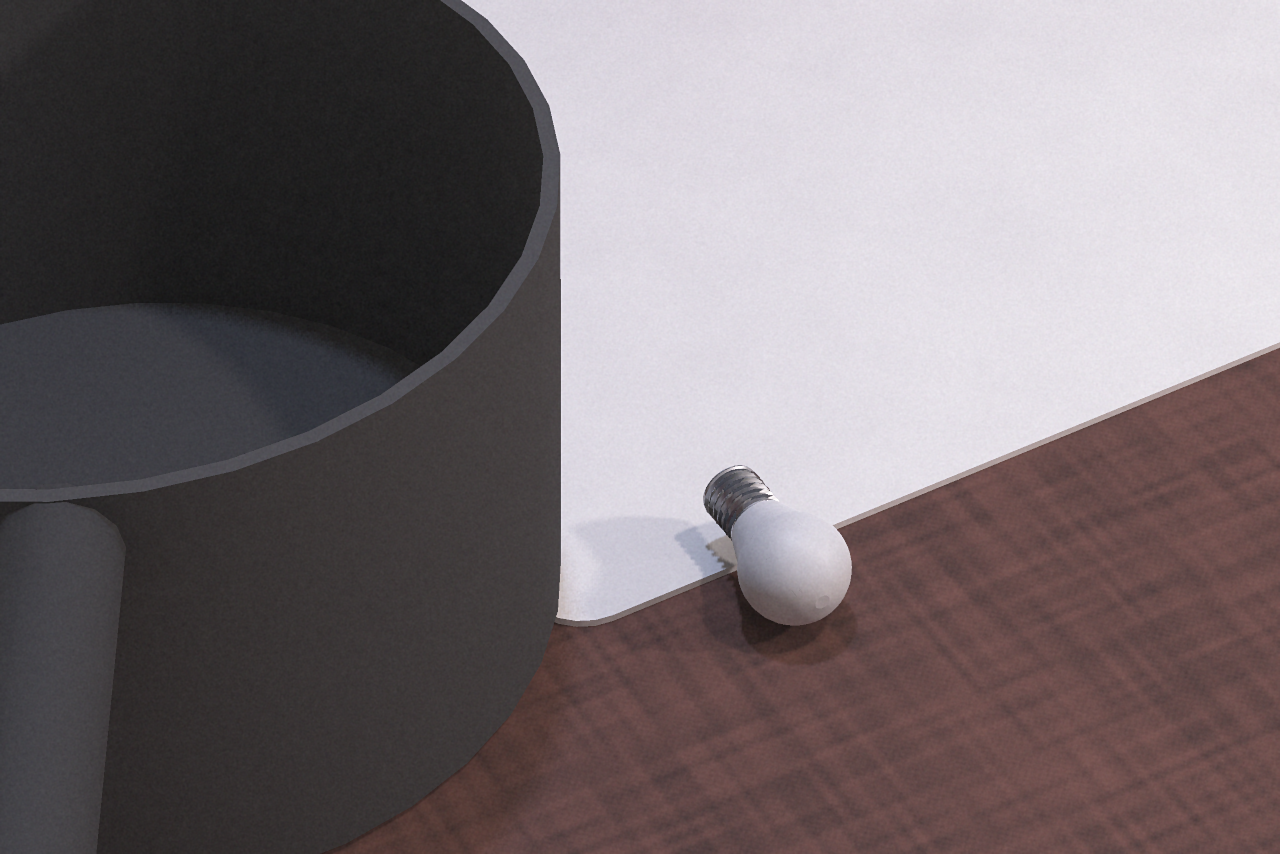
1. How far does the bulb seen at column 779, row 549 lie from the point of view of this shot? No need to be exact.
0.76 metres.
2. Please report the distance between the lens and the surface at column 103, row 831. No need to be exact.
About 0.71 metres from the camera.
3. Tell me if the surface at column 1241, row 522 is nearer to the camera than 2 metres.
Yes
